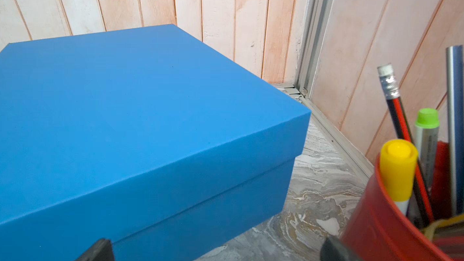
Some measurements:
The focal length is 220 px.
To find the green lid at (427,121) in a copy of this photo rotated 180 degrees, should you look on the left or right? Left.
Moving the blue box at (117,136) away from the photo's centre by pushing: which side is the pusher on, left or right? Right.
